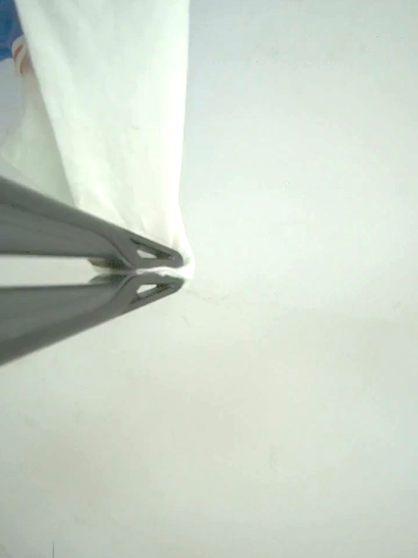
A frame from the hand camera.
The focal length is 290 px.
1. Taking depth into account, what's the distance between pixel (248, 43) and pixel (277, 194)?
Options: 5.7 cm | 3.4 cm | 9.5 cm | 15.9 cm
15.9 cm
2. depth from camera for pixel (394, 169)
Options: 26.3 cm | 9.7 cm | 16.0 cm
26.3 cm
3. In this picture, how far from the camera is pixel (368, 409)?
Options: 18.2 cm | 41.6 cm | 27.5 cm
27.5 cm
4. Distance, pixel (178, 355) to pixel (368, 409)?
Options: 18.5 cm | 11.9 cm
18.5 cm
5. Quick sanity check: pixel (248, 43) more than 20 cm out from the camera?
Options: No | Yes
Yes
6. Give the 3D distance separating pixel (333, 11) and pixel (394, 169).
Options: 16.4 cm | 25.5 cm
16.4 cm
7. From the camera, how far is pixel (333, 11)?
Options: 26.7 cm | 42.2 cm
26.7 cm
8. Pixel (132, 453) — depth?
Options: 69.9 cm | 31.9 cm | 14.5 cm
31.9 cm
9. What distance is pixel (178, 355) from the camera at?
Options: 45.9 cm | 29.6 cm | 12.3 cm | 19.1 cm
29.6 cm
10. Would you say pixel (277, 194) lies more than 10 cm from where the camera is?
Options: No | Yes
Yes
